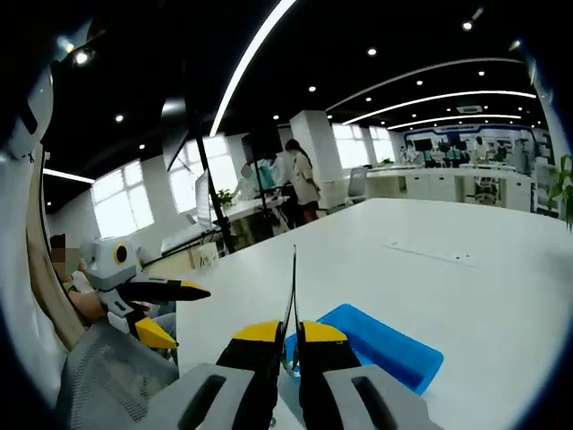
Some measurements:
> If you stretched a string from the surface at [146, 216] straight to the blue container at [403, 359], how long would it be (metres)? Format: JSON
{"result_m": 4.57}
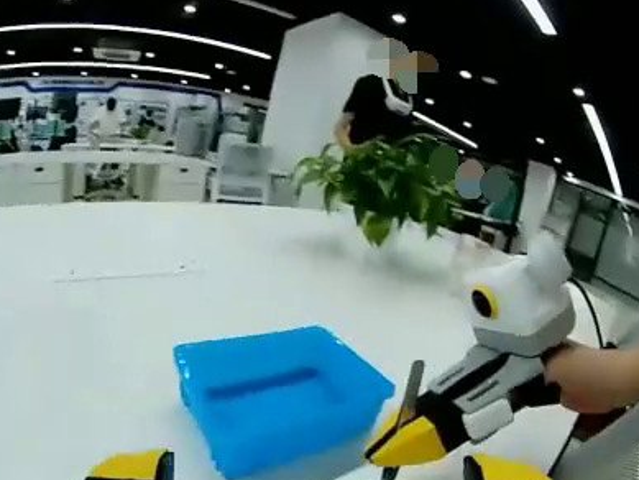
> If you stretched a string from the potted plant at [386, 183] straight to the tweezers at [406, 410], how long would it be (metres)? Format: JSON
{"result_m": 0.56}
